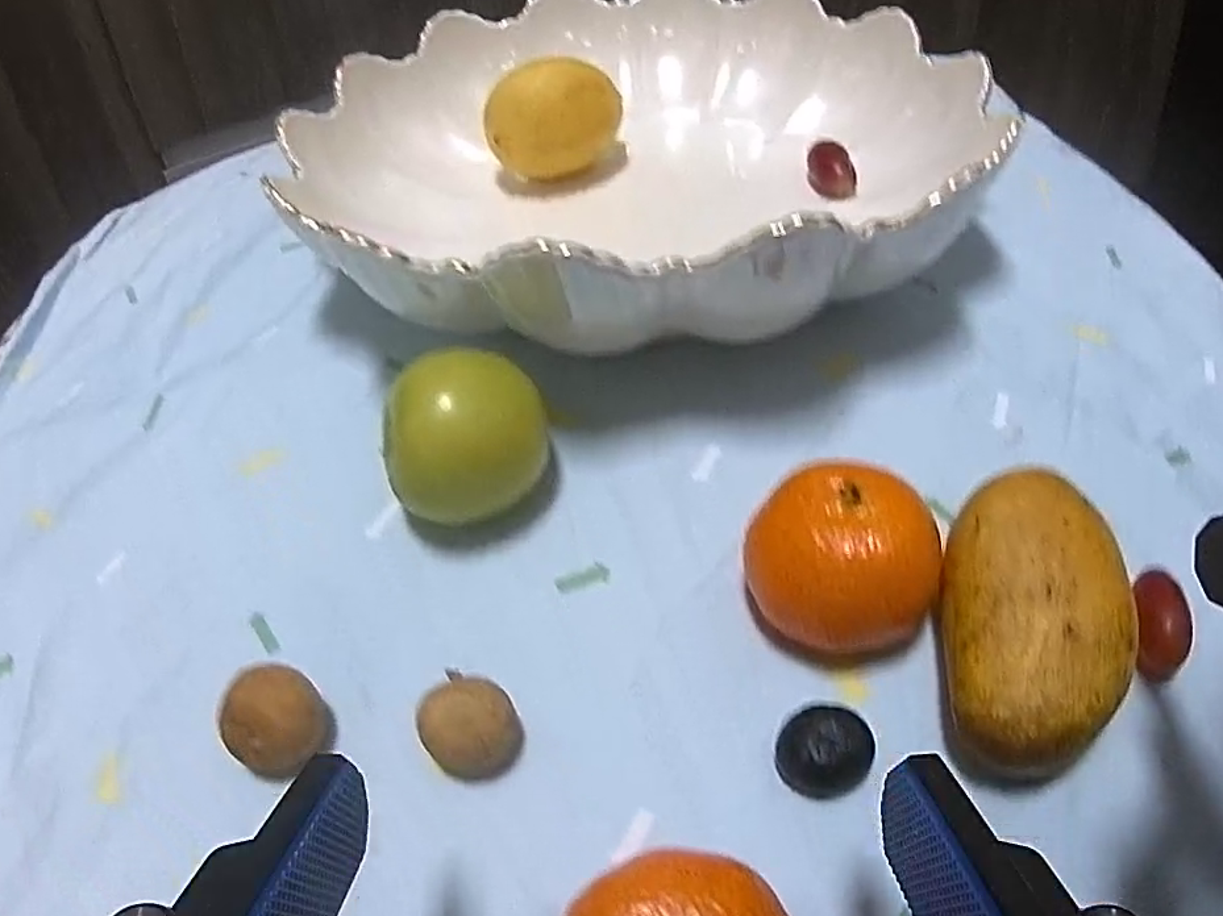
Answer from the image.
- Would a sleeve tailored to the blueberry be too loose on the lemon?
= no
- Where should a robot be, right or left of the blueberry, to pull it away from the side edge of the picture it's nearest?
= left
- In a swap of the blueberry and the green fruit near column 465, row 454, is the blueberry's trip across the image toward the right or left?
= left
- If the photo were flipped vertically, which side would the mango be on, right or left?
= right
- Which of the mango or the green fruit near column 465, row 454 does not have the other one to its right, from the camera's view?
= the mango
- If a scanner read this picture from top to bottom, which of the green fruit near column 465, row 454 or the mango would get scanned first?
= the green fruit
